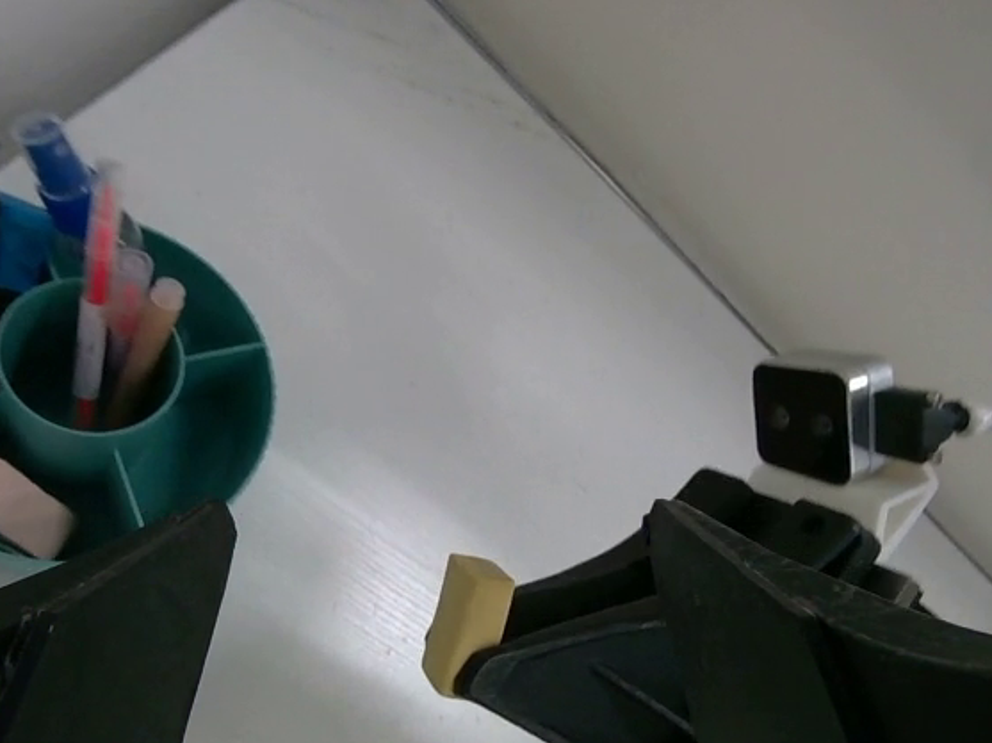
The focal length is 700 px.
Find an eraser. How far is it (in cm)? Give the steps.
Position in the image: (474, 601)
Endpoints: (447, 696), (486, 560)
Span in the image = sqrt((486 - 447)**2 + (696 - 560)**2) = 141 px
Physical span ~ 3.5 cm
Depth = focal length * physical span / span in the image = 700 * 3.5 / 141 = 17.4 cm
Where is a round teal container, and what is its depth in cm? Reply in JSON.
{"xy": [195, 444], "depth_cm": 34.6}
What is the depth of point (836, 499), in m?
0.23
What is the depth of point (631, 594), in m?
0.21
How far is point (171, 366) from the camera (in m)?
0.27
